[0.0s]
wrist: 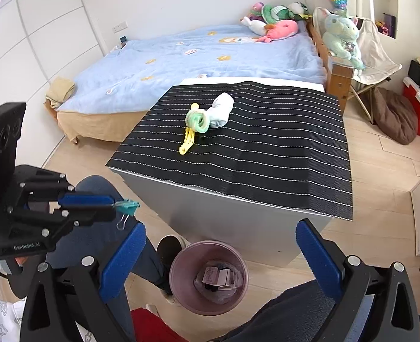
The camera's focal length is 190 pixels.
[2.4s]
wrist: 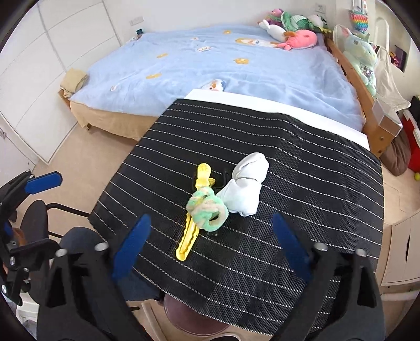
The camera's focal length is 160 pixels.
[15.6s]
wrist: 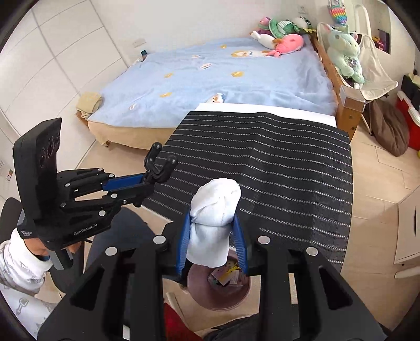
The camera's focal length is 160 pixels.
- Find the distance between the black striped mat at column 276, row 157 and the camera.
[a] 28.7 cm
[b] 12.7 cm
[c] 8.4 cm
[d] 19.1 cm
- [a] 28.7 cm
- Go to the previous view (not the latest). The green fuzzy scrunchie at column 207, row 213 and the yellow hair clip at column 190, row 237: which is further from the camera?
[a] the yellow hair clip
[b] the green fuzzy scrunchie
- [a] the yellow hair clip
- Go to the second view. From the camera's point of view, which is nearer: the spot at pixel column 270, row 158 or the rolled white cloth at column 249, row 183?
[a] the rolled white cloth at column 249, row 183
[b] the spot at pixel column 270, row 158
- [a] the rolled white cloth at column 249, row 183
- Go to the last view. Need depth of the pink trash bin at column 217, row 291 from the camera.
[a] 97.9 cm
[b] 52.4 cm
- [b] 52.4 cm
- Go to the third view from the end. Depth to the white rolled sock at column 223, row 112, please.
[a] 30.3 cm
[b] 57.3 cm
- [a] 30.3 cm
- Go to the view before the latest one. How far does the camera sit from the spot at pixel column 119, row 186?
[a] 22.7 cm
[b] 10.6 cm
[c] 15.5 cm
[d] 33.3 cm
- [a] 22.7 cm
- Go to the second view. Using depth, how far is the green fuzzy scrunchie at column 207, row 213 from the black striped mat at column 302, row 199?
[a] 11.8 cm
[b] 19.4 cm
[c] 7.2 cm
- [a] 11.8 cm
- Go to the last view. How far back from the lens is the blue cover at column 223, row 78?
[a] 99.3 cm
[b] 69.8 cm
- [b] 69.8 cm
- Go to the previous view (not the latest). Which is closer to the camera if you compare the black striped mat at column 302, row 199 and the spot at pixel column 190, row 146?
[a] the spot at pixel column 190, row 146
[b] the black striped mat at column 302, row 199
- [b] the black striped mat at column 302, row 199
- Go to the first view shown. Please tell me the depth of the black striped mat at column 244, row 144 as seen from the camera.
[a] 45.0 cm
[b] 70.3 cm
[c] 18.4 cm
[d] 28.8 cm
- [d] 28.8 cm
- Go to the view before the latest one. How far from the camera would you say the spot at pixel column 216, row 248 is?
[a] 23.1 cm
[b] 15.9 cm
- [b] 15.9 cm
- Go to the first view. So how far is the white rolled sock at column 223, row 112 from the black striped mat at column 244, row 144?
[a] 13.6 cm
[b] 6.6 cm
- [b] 6.6 cm
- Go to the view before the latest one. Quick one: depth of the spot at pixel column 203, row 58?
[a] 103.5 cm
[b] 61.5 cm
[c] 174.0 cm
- [b] 61.5 cm
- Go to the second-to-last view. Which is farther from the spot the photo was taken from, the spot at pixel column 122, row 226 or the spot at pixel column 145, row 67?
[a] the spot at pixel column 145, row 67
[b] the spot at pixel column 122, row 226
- [a] the spot at pixel column 145, row 67
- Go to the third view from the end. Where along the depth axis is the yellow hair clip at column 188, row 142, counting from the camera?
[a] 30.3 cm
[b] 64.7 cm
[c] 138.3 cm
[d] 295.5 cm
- [a] 30.3 cm
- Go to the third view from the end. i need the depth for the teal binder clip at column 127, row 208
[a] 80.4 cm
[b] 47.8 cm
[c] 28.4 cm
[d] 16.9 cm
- [d] 16.9 cm
